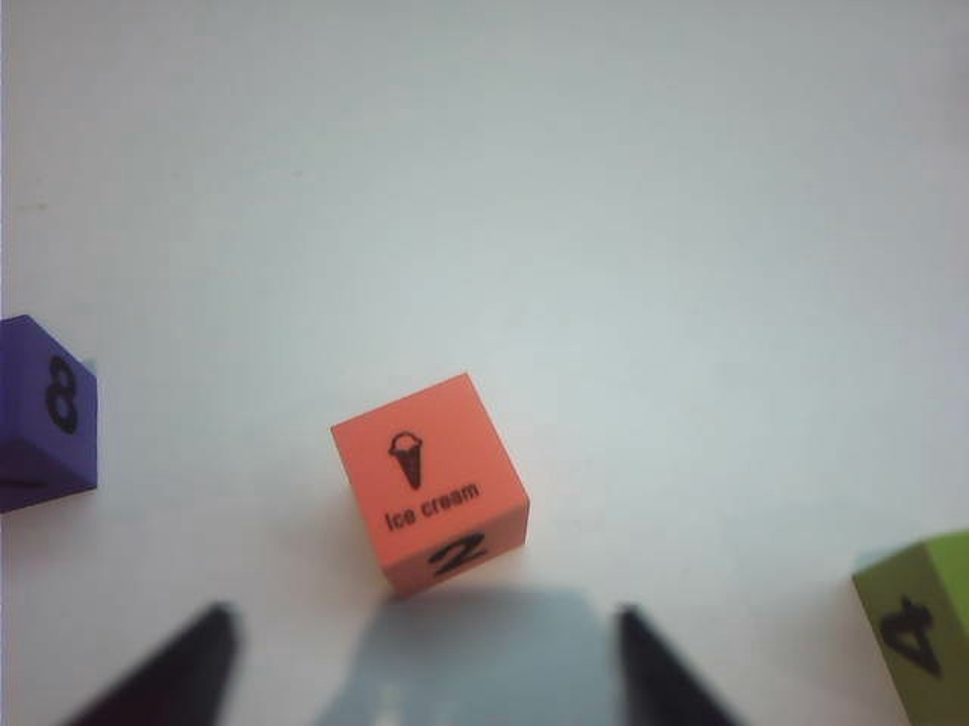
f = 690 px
Is it the purple block at (x=49, y=392) or the green block at (x=913, y=593) that's farther from the camera?
A) the green block B) the purple block

B

teleop here, will the orange-red block at (x=442, y=499) fit between the pads at 1 inch open?
A) No B) Yes

A

How far is the orange-red block at (x=442, y=499) from where the picture was taken?
A) 16 inches B) 8 inches

B

